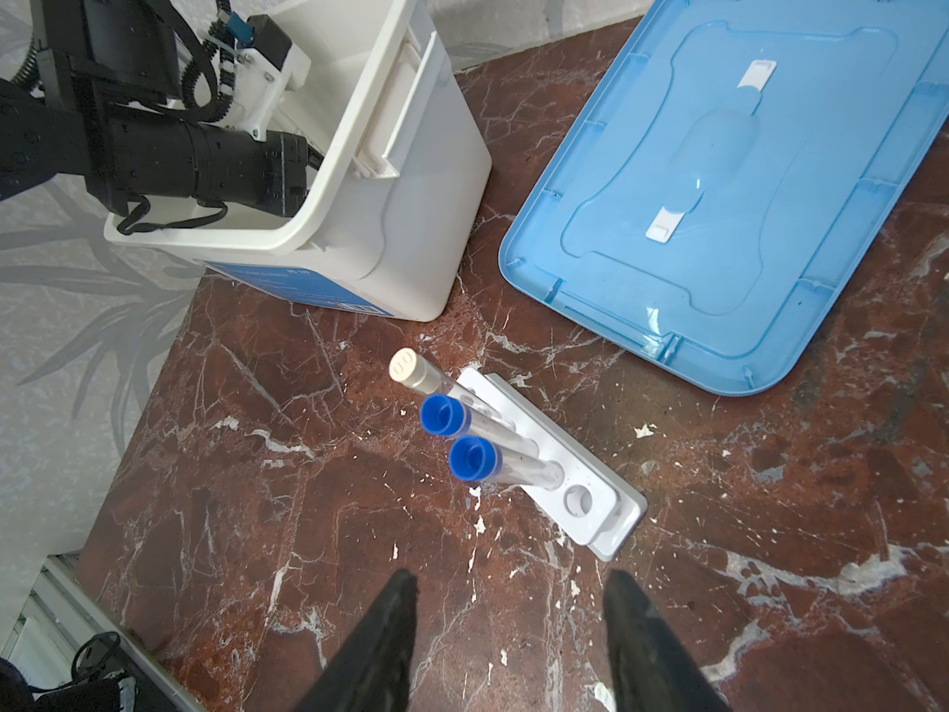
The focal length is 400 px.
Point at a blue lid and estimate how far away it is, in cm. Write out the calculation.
Pixel: (751, 137)
Edge pixels: (618, 56), (885, 218)
Size in the image = √((885 - 618)² + (218 - 56)²) = 312 px
Actual size ≈ 26.3 cm
Depth = focal length · actual size / size in the image = 400 · 26.3 / 312 = 33.7 cm
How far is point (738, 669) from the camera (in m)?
0.224
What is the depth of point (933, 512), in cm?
21.1
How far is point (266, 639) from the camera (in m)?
0.371
